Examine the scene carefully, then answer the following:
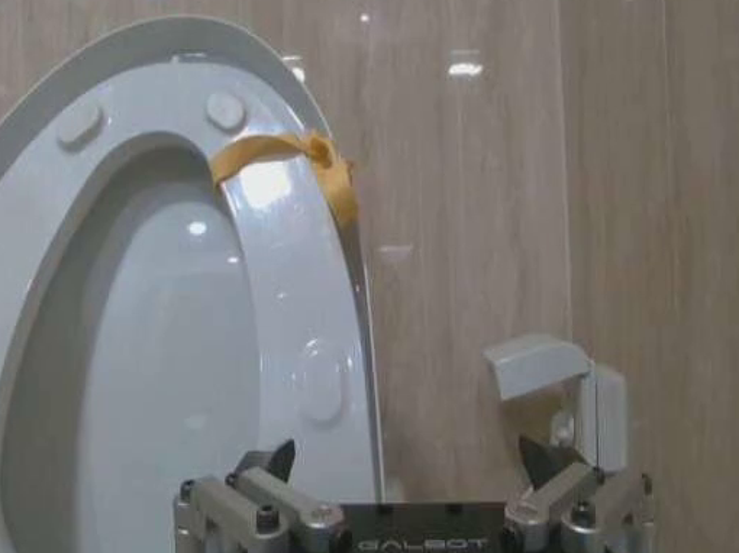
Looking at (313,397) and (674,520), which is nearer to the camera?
(313,397)

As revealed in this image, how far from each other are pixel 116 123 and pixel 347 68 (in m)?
0.348

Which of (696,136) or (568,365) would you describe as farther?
(568,365)

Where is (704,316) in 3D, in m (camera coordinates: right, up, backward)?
(0.299, -0.027, -0.402)

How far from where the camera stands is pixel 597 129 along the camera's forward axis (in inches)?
23.78

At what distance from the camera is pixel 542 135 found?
2.149ft

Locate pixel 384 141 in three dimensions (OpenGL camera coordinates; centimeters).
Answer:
(2.3, 14.3, -67.7)

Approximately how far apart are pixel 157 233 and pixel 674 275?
495 mm

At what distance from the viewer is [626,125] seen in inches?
21.00

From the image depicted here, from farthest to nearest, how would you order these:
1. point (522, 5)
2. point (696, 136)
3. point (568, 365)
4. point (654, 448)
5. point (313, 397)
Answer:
point (522, 5) > point (568, 365) > point (654, 448) > point (696, 136) > point (313, 397)

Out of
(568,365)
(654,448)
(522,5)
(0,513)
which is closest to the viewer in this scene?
(0,513)

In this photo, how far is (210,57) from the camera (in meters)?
0.470

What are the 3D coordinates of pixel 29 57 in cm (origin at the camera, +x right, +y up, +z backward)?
(-49.7, 24.0, -72.6)

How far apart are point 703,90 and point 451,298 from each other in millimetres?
333

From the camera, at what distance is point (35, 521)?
37.5 cm

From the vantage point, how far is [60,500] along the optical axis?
0.391m

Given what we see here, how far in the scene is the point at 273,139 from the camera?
395mm

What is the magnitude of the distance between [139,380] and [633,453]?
1.713ft

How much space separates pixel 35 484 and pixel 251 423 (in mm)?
173

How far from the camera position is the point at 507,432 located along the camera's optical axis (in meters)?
0.617

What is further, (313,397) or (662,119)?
(662,119)

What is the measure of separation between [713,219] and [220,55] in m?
0.463

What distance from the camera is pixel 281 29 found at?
2.324 ft
